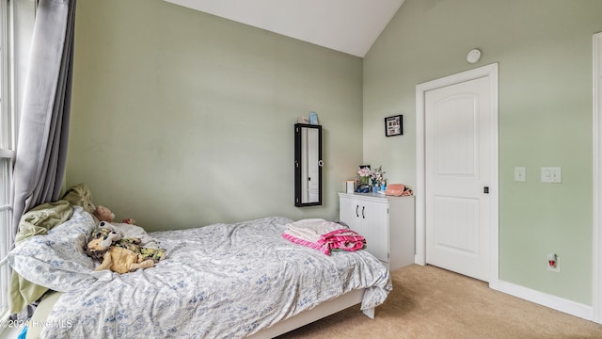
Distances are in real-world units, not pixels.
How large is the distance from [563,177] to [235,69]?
3.16 m

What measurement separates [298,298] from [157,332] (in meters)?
0.78

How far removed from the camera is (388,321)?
2021 millimetres

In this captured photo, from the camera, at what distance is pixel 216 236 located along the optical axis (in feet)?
7.64

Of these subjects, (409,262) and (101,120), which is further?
(409,262)

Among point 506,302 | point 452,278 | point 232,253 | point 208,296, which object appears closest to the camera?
point 208,296

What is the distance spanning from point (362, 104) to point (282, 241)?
259cm

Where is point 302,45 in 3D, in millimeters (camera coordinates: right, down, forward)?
(18, -1567, 3408)

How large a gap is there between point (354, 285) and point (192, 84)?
2.36 metres

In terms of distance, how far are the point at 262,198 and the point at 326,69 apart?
1927mm

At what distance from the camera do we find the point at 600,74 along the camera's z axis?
6.62 feet

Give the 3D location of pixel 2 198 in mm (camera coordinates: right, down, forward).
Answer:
(-1630, 157, 1469)

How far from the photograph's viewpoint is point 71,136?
2.24 meters

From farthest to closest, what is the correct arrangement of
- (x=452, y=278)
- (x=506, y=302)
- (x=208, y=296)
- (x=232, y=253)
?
(x=452, y=278), (x=506, y=302), (x=232, y=253), (x=208, y=296)

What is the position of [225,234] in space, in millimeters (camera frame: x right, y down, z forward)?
(-662, 572, 2354)

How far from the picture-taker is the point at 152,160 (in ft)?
8.32

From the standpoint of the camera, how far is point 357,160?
390 centimetres

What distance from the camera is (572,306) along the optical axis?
2.12m

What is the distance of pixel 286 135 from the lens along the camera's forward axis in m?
3.28

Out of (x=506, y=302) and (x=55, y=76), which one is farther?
(x=506, y=302)

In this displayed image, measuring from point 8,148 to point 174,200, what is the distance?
125 cm

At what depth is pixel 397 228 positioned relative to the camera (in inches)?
122

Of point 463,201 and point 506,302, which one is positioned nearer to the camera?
point 506,302
